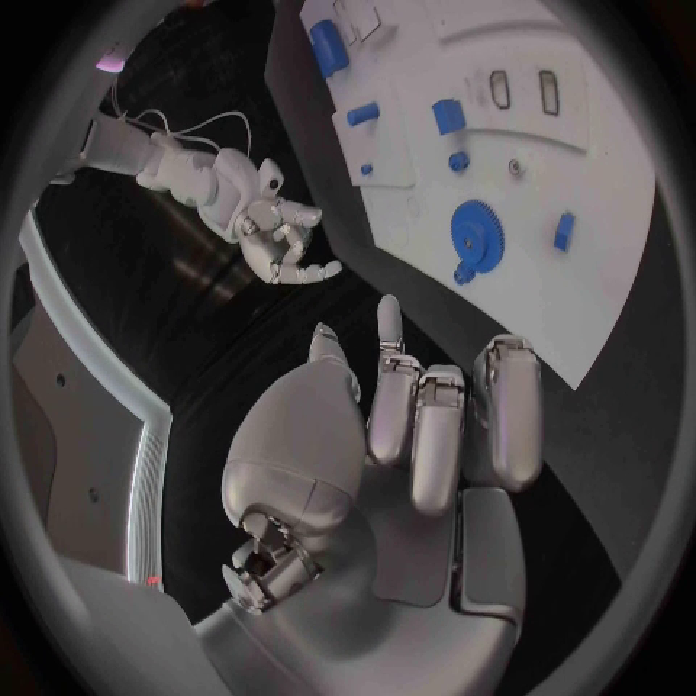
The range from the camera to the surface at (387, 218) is 26.6 cm.
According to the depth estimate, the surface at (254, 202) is 27.6 cm from the camera.
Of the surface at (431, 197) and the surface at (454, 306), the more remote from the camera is the surface at (454, 306).
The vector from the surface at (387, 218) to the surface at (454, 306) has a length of 14.0 cm.
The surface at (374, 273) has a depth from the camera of 41.9 cm.
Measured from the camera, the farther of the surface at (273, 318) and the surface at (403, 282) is the surface at (273, 318).
